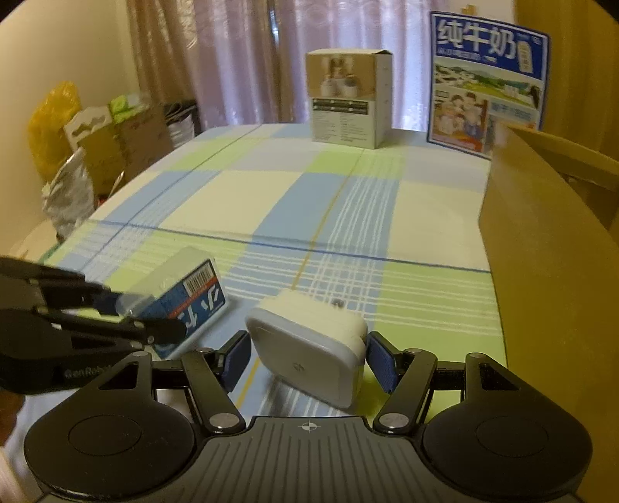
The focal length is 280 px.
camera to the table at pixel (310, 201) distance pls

348 mm

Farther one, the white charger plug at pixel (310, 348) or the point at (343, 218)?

The point at (343, 218)

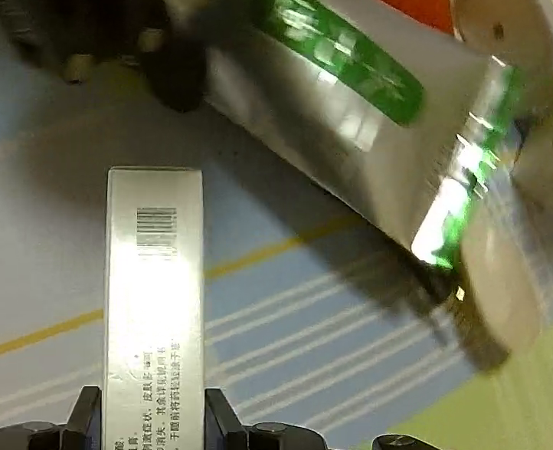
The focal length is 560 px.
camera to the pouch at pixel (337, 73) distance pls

168 mm

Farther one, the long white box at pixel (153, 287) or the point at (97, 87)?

The point at (97, 87)

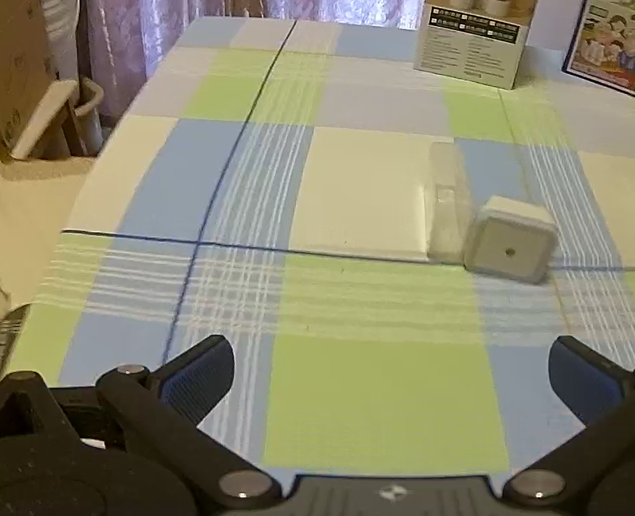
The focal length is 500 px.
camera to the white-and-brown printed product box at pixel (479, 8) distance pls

499 mm

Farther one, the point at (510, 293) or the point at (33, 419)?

The point at (510, 293)

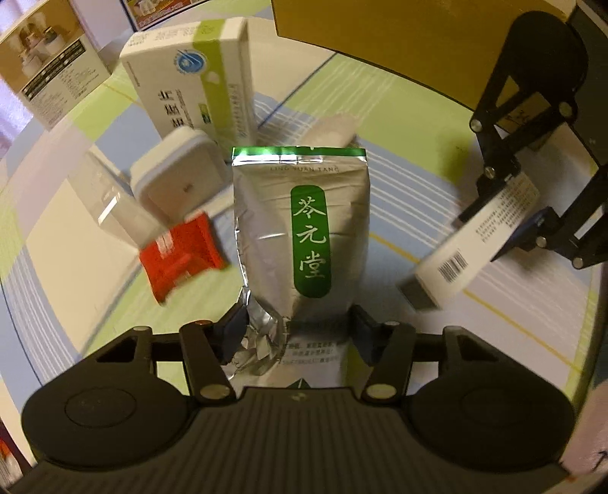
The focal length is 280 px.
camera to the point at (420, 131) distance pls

213 mm

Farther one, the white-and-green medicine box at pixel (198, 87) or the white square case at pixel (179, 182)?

The white square case

